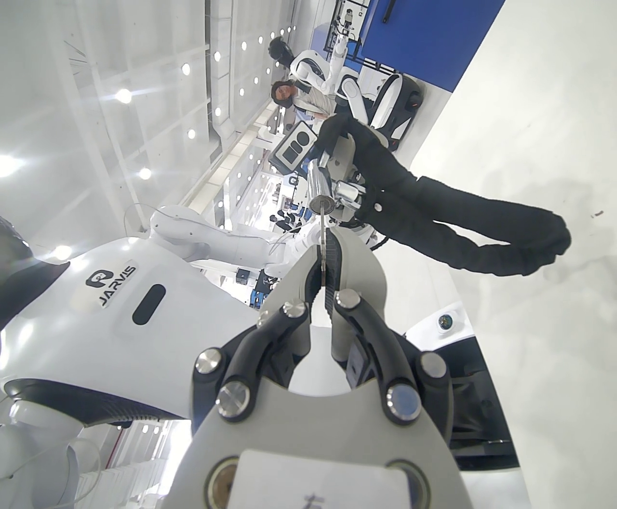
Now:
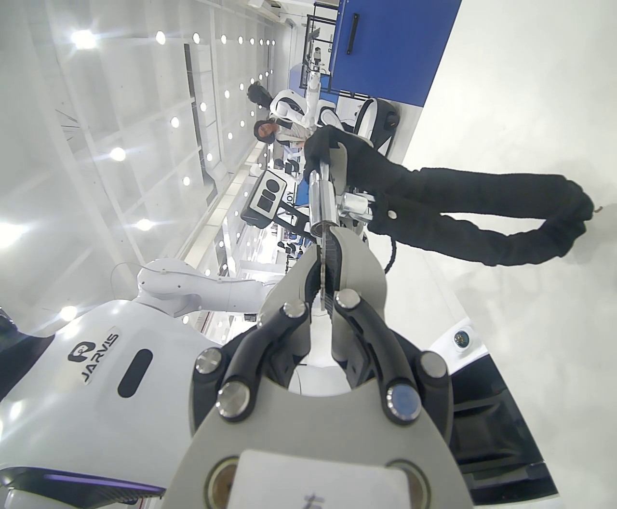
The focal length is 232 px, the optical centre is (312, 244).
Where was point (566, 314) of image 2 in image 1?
[554, 299]
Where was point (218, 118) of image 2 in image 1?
[231, 71]
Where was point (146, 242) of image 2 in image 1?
[145, 191]
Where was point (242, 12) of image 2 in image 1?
out of view
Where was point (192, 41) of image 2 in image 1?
out of view
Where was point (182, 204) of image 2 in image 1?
[185, 158]
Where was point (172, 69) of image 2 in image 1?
[189, 10]
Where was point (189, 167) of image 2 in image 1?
[195, 119]
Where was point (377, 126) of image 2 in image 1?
[398, 105]
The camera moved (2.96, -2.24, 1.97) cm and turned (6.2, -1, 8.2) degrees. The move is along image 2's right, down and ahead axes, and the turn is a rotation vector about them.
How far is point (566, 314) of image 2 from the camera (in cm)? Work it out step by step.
Match in image 1: (554, 299)
Lens distortion: too large to triangulate
Depth: about 21.7 cm
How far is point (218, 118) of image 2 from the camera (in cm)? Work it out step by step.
Match in image 1: (231, 71)
Lens distortion: too large to triangulate
Depth: about 505.8 cm
